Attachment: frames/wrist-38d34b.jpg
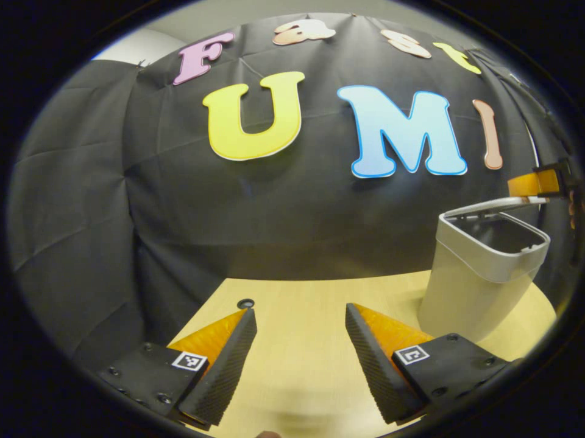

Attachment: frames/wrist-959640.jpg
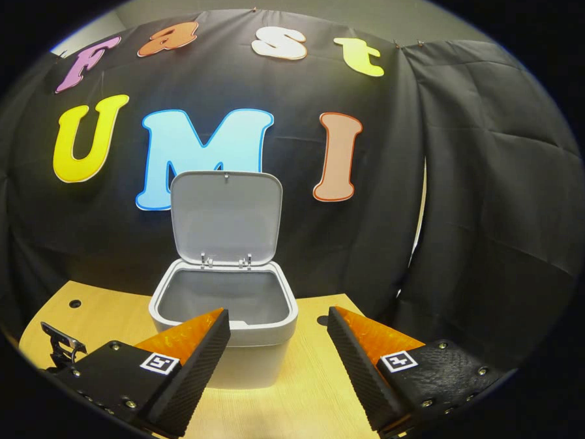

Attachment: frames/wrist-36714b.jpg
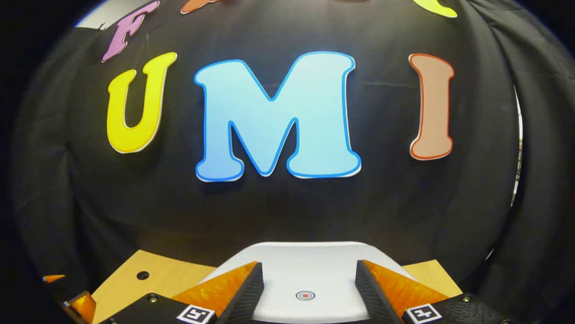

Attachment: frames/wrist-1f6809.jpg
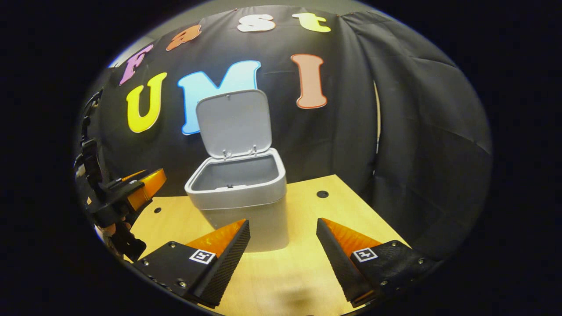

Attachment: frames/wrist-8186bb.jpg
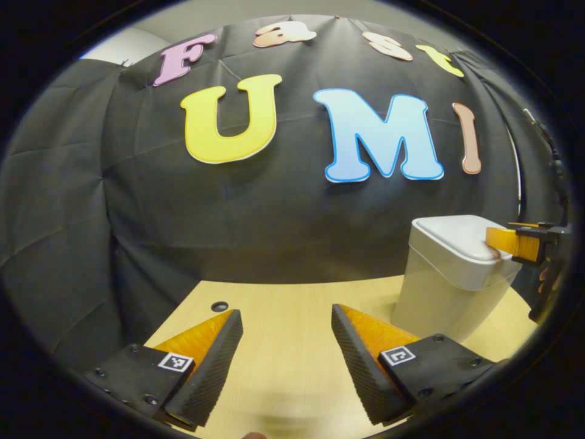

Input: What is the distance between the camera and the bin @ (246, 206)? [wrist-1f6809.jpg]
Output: 0.246 metres
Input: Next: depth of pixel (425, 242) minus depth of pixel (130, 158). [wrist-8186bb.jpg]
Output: -0.236 metres
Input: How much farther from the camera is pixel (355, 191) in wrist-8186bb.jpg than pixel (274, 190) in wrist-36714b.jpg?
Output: 0.108 metres
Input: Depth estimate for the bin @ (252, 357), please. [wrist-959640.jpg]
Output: 0.239 metres
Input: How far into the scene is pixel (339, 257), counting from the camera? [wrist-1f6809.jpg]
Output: 0.070 metres
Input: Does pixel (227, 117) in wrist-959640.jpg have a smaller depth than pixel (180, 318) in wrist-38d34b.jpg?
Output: yes
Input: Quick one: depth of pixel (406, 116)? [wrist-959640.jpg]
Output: 0.585 metres
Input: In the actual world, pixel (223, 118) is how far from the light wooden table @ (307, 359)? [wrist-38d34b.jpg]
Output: 0.779 metres
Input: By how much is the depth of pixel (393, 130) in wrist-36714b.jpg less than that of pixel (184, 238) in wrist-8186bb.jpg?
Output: 0.195 metres
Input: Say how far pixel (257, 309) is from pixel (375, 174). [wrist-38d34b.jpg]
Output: 0.555 metres
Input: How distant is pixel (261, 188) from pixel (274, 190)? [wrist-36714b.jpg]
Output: 0.029 metres
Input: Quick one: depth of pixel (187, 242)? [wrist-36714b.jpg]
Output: 0.498 metres
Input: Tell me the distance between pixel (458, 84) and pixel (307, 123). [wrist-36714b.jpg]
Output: 0.434 metres
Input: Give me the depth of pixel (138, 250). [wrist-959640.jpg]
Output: 0.466 metres
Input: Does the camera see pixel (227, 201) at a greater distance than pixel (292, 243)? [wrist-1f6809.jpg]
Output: no
